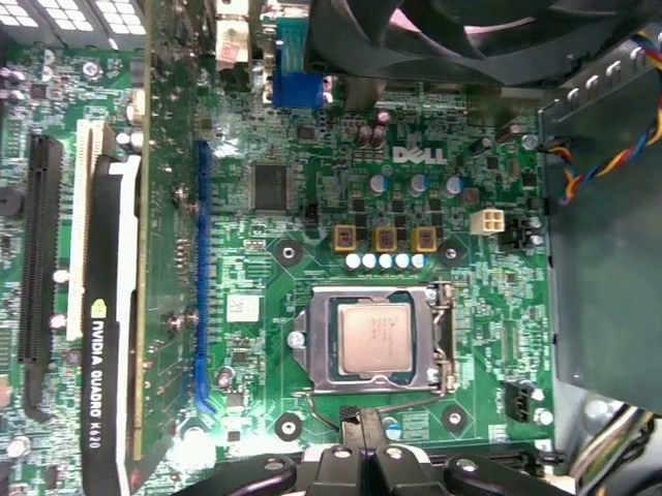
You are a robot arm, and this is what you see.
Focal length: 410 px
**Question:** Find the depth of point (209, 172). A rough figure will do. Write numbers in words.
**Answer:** One hundred seventy-four millimetres

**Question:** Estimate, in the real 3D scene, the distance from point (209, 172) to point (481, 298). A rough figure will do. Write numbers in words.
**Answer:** One hundred thirty-six millimetres

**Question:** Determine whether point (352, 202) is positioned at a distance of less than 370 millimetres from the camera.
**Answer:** Yep

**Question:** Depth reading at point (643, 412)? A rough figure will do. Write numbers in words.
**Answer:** One hundred eighty-three millimetres

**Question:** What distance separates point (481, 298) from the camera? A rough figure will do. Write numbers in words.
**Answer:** One hundred ninety-two millimetres

